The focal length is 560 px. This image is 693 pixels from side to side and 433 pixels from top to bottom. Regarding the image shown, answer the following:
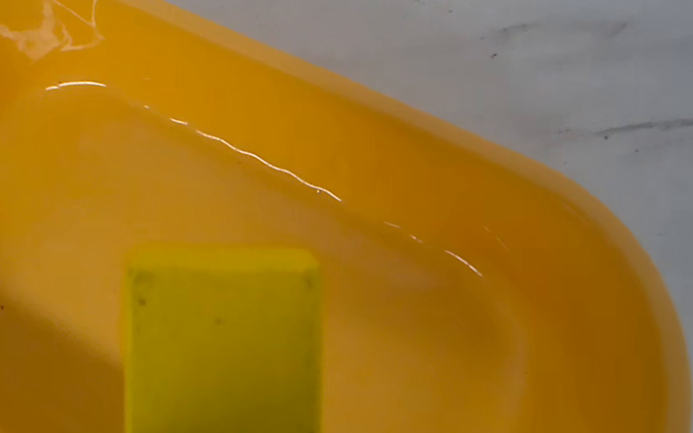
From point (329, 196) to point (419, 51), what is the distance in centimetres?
7.0

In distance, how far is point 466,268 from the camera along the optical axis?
0.223 meters

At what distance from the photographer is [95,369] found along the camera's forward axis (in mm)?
200

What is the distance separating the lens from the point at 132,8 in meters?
0.163

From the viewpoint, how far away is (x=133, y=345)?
81 millimetres

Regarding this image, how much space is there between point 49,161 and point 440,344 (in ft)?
0.540

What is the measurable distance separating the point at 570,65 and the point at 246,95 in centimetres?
13.5

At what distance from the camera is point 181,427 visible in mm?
84

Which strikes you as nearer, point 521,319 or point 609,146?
point 521,319

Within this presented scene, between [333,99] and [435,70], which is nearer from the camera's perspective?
[333,99]

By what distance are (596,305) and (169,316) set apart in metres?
0.137

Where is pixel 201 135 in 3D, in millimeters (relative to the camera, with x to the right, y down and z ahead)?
(-59, -30, 219)

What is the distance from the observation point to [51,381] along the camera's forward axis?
197 mm

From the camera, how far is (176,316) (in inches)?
3.23

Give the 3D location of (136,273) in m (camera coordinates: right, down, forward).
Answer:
(-0.031, 0.008, 0.080)

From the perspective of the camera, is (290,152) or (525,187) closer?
(525,187)

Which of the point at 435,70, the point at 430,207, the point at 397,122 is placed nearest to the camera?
the point at 397,122

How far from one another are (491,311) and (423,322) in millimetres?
24

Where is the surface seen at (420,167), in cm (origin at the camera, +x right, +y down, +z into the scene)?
(2.1, -1.5, 18.6)

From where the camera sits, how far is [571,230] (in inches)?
6.82

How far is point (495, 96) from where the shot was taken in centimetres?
24.1

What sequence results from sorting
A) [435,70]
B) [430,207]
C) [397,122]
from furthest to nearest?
[435,70]
[430,207]
[397,122]
